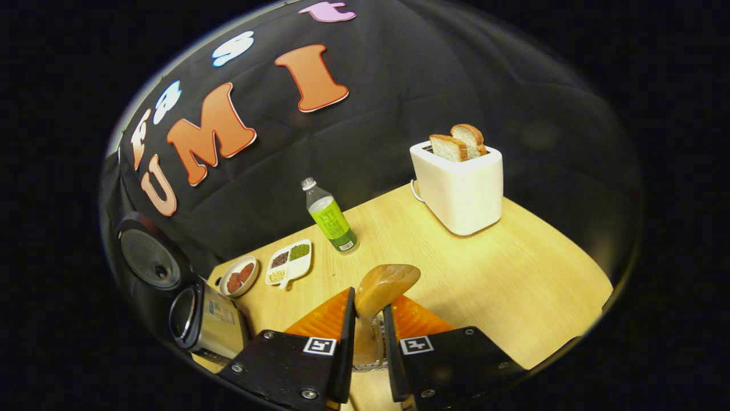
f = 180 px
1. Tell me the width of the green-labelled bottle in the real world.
60 millimetres
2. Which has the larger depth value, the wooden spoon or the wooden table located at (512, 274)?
the wooden table
